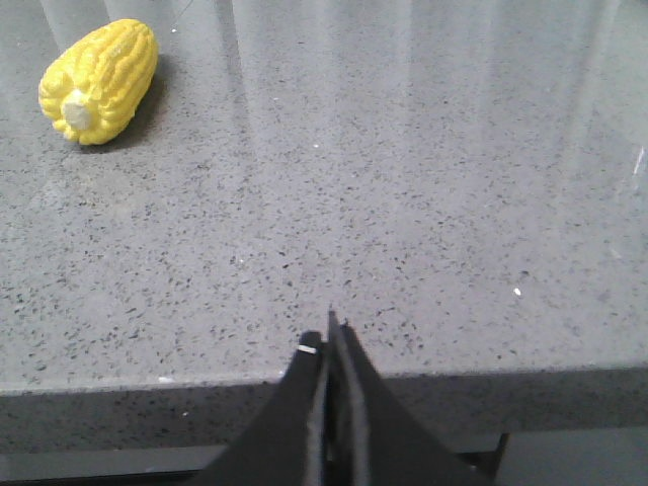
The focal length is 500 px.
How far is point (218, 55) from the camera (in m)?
0.444
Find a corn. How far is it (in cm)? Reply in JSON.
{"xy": [99, 81], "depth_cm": 28.3}
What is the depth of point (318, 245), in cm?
22.1
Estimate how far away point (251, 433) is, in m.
0.073
